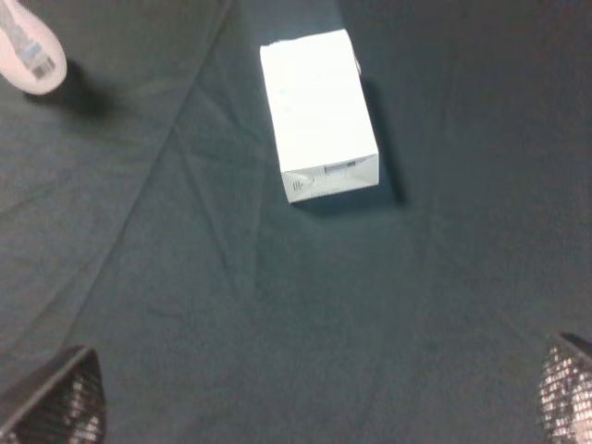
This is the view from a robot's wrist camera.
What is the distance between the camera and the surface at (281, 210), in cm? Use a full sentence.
The depth of the surface at (281, 210) is 36 centimeters.
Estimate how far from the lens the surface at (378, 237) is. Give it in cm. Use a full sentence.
The camera sees the surface at (378, 237) at a depth of 35 centimeters.
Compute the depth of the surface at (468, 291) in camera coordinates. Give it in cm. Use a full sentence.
Measured from the camera, the surface at (468, 291) is 33 centimeters away.
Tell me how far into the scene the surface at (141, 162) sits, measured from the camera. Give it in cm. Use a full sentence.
The estimated depth of the surface at (141, 162) from the camera is 39 centimeters.
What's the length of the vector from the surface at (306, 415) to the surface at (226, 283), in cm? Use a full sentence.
The segment joining the surface at (306, 415) and the surface at (226, 283) has a length of 9 centimeters.
